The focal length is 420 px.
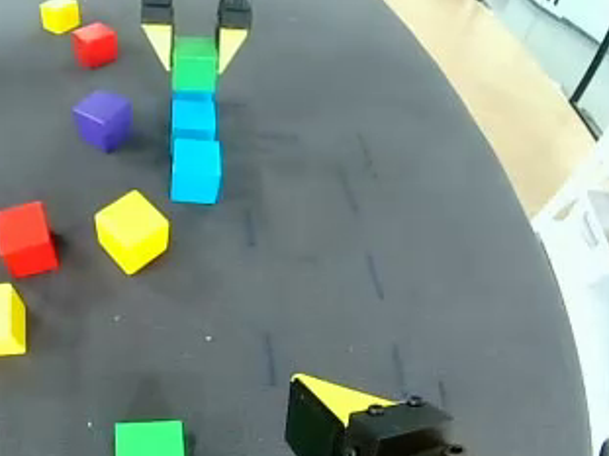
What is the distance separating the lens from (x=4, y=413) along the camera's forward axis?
15.5 centimetres

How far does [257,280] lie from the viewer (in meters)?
0.25

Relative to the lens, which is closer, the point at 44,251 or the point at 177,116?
the point at 44,251

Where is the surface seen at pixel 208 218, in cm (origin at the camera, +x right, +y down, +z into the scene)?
(-6.2, -0.6, 26.4)

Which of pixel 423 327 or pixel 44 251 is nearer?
pixel 44 251

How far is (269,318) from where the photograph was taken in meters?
0.24

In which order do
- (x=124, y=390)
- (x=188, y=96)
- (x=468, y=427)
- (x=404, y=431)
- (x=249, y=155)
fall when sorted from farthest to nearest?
(x=249, y=155)
(x=188, y=96)
(x=468, y=427)
(x=124, y=390)
(x=404, y=431)

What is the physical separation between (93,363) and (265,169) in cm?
18.2

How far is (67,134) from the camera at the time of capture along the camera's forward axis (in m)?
0.27

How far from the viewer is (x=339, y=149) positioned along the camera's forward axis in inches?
13.51

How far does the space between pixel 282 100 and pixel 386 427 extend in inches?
12.78

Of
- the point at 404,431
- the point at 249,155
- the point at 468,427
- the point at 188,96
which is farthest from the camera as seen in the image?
the point at 249,155

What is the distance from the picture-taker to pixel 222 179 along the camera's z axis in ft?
0.94

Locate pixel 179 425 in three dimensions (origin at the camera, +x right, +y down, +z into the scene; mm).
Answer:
(-50, 87, 161)

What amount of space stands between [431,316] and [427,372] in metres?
0.04

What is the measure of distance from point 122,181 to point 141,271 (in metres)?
0.07

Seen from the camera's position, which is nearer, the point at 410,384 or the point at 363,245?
the point at 410,384

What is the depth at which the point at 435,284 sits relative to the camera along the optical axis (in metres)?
0.29

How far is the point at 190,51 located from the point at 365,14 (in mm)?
379

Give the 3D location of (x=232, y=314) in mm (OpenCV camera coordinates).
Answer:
(-41, 49, 232)

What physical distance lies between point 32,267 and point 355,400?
0.643 ft

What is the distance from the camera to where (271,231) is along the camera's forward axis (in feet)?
0.90

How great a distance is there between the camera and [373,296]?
0.888 ft
